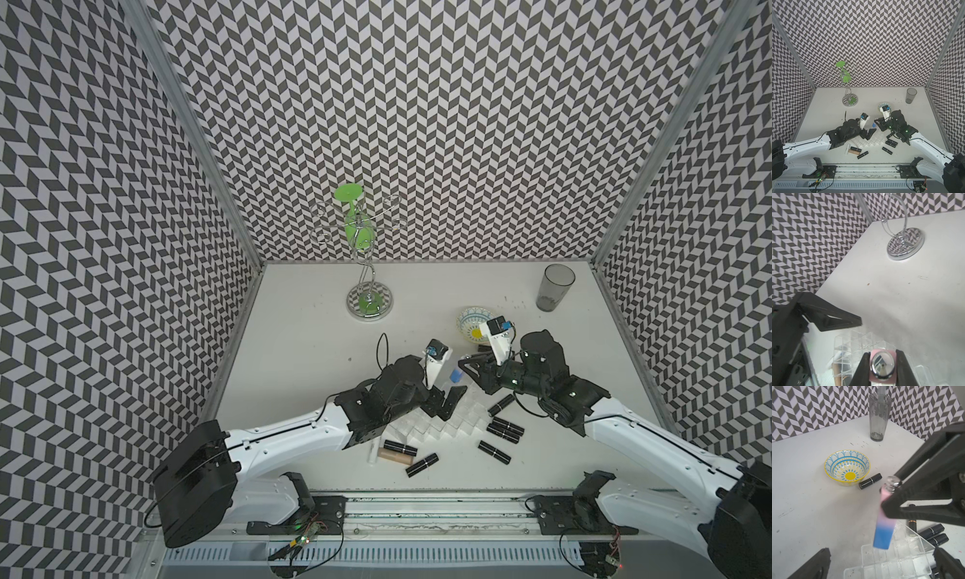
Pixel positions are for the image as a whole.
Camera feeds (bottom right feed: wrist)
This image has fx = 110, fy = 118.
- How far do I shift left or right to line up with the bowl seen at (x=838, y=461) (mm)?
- left 116 mm
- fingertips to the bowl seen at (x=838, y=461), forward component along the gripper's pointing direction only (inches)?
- 10.3 in
